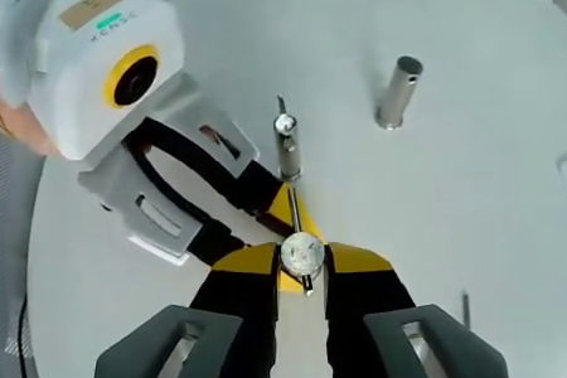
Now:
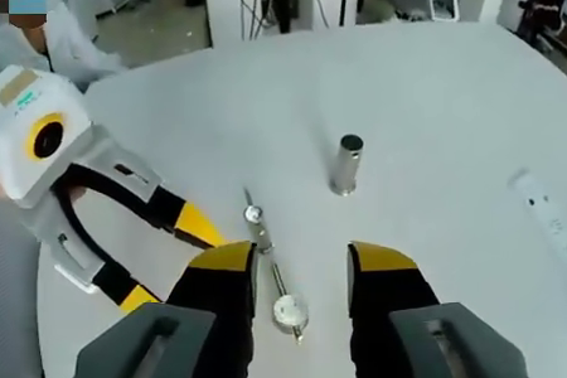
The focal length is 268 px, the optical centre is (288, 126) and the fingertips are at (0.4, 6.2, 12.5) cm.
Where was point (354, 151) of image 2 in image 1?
[412, 75]
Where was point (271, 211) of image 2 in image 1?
[304, 132]
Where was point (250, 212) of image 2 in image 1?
[281, 121]
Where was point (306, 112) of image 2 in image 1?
[356, 38]
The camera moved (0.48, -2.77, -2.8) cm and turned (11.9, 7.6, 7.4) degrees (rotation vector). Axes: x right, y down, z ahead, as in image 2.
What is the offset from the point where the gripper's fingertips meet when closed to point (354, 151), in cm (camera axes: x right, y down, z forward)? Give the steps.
Same point in image 1: (412, 75)
Lens distortion: too large to triangulate
Depth ≈ 21.0 cm
Right of the camera = (x - centre x) × depth / focal length = (354 - 288) × 21.0 / 268 = 5.2 cm
Down from the camera = (y - centre y) × depth / focal length = (151 - 126) × 21.0 / 268 = 2.0 cm
From the fingertips = (right, down, depth) - fingertips = (5.2, 2.0, 21.0) - (0.4, 6.2, 12.5) = (4.8, -4.2, 8.5) cm
Between the fingers? no
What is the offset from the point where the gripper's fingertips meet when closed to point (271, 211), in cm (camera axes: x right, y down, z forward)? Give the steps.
Same point in image 1: (304, 132)
Lens distortion: too large to triangulate
Depth ≈ 24.1 cm
Right of the camera ≈ -1.6 cm
Down from the camera ≈ 7.9 cm
From the fingertips = (right, down, depth) - fingertips = (-1.6, 7.9, 24.1) - (0.4, 6.2, 12.5) = (-2.0, 1.7, 11.6) cm
Between the fingers? no
